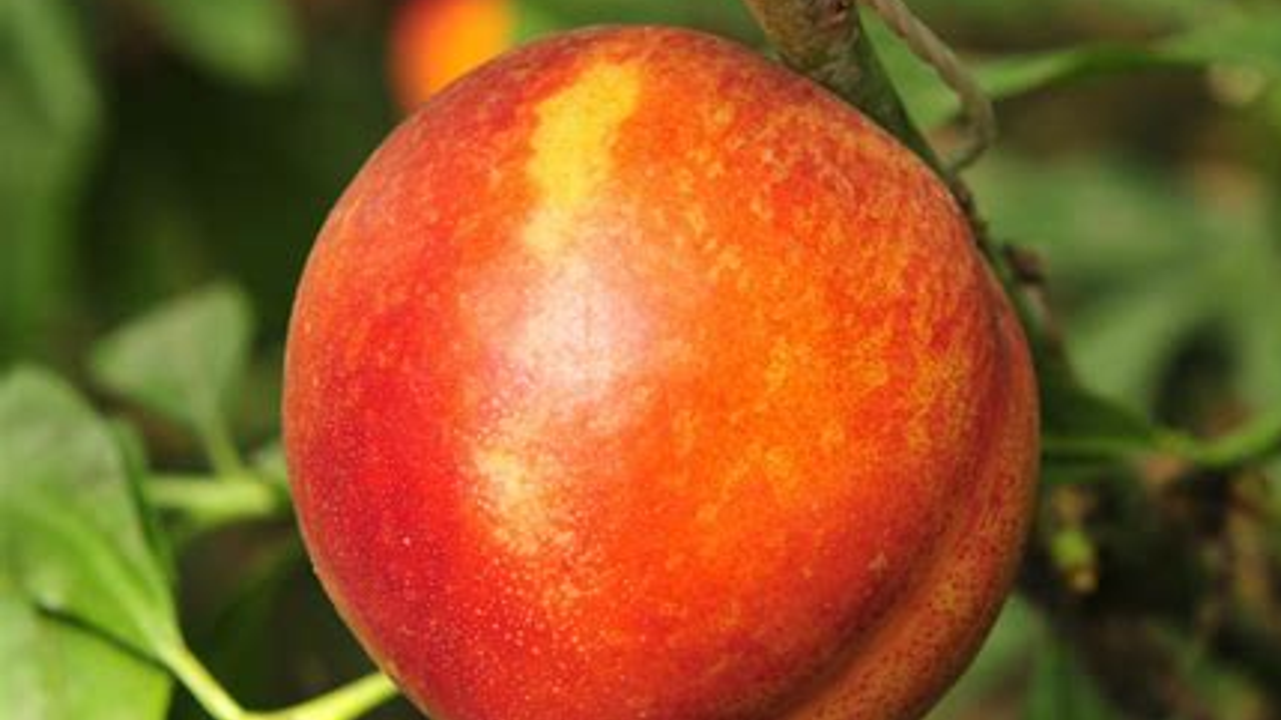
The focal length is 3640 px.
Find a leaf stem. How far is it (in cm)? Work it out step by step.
Pixel: (216, 497)
Endpoints: (144, 491), (288, 503)
Apparent size = √((288 − 144)² + (503 − 491)²) = 144 px
True size ≈ 1.6 cm
Depth = focal length × true size ÷ apparent size = 3640 × 1.6 ÷ 144 = 40.4 cm
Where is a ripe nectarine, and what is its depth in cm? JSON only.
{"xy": [655, 428], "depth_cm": 31.7}
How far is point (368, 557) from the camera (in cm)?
32.7
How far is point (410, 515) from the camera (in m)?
0.323
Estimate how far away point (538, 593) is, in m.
0.319
